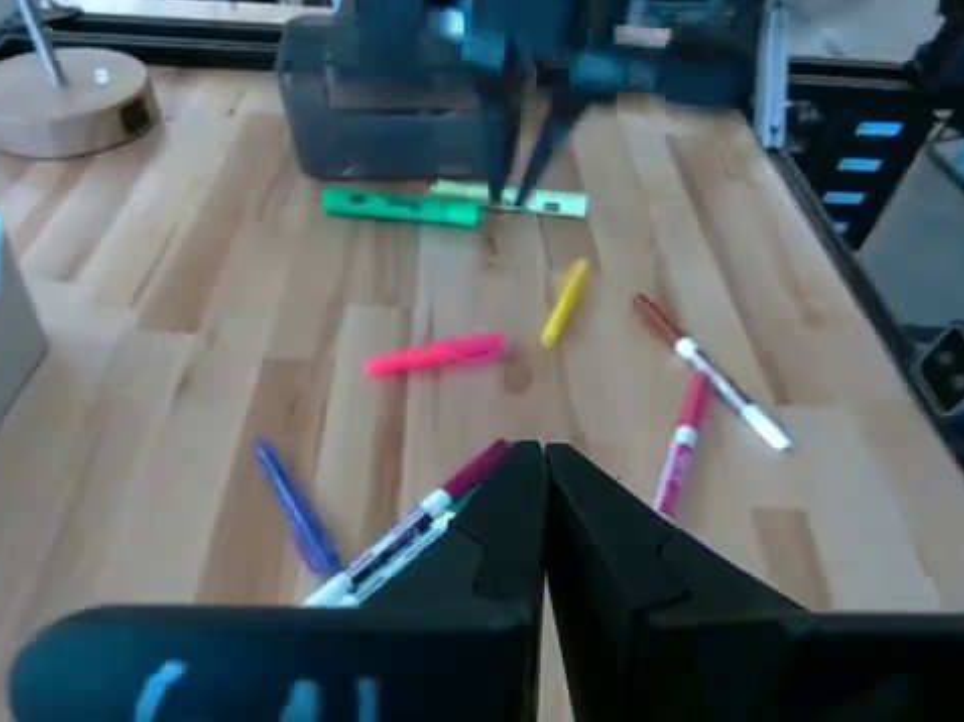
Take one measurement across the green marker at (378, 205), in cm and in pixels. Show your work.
True span ~ 12.2 cm
Opposite edges: (321, 200), (483, 215)
Span in pixels = sqrt((483 - 321)**2 + (215 - 200)**2) = 163 px
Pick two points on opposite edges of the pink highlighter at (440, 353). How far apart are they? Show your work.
True span ~ 8.5 cm
Opposite edges: (365, 365), (505, 344)
Span in pixels = sqrt((505 - 365)**2 + (365 - 344)**2) = 142 px
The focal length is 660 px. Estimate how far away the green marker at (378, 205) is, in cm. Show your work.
Distance from the camera = focal length * true span / span in pixels = 660 * 12.2 / 163 = 49.4 cm
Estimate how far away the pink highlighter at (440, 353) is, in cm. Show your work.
Distance from the camera = focal length * true span / span in pixels = 660 * 8.5 / 142 = 39.5 cm
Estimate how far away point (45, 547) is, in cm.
30.0
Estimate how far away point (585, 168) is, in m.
0.567
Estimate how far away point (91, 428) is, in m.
0.346
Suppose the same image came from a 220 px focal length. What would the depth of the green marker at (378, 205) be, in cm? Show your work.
Distance from the camera = focal length * true span / span in pixels = 220 * 12.2 / 163 = 16.5 cm
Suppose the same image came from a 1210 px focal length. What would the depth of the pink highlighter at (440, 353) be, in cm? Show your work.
Distance from the camera = focal length * true span / span in pixels = 1210 * 8.5 / 142 = 72.4 cm
